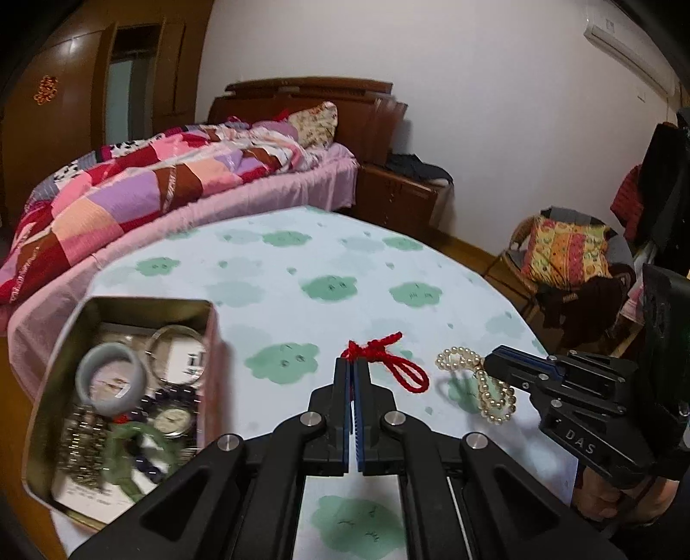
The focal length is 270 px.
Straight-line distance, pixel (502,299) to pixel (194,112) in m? 3.81 meters or so.
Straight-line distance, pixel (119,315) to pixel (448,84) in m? 2.00 meters or so.
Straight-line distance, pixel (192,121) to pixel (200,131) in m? 2.25 meters or so.
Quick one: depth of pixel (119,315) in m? It's 0.19 meters away.
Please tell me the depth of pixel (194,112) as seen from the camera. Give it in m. It's 2.35 meters away.
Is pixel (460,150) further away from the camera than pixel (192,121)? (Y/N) N
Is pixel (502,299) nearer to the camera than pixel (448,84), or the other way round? The nearer one is pixel (502,299).
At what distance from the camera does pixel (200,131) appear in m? 1.08 meters from the camera.
